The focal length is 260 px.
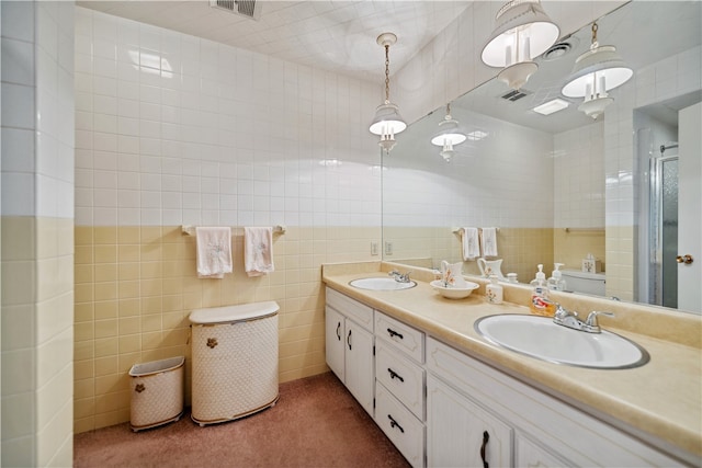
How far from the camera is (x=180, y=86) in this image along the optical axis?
70.2 inches

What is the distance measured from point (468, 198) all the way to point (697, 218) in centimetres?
109

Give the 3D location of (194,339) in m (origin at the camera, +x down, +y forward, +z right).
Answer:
(0.65, 1.62, -0.96)

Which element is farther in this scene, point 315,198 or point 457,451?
point 315,198

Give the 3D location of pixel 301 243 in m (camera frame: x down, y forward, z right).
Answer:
(0.08, 2.12, -0.40)

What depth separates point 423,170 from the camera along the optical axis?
225 cm

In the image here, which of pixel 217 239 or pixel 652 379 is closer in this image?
pixel 652 379

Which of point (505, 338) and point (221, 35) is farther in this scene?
point (221, 35)

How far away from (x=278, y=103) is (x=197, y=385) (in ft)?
6.70

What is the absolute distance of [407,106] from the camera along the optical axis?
2.24 meters

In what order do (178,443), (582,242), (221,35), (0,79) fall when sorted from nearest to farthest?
(0,79), (582,242), (178,443), (221,35)

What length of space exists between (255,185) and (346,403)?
1.69 metres

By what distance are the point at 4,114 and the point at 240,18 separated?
1492 mm

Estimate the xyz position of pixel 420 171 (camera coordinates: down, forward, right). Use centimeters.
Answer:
(-54, 227, 60)

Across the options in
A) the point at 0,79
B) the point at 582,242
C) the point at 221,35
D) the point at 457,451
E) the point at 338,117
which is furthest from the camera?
the point at 338,117

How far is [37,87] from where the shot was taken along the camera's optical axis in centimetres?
65

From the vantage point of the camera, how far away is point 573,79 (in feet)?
3.79

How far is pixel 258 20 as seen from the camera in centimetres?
167

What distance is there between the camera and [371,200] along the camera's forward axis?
2418mm

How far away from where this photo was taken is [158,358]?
173 centimetres

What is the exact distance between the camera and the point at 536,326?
1.08 meters

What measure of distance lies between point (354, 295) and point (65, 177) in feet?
4.45

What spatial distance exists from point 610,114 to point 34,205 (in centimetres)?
192
